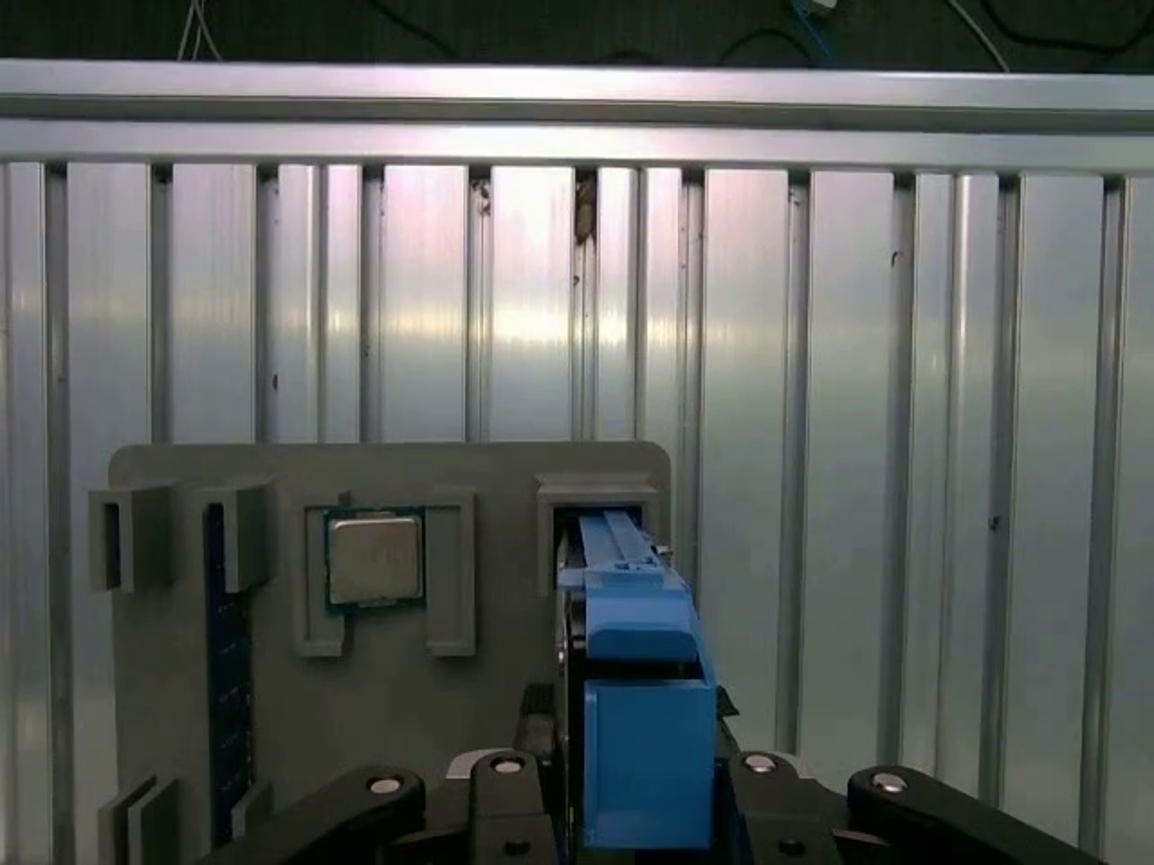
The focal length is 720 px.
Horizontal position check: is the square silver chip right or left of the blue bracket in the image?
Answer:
Left.
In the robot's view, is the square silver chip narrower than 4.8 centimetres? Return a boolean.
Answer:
True
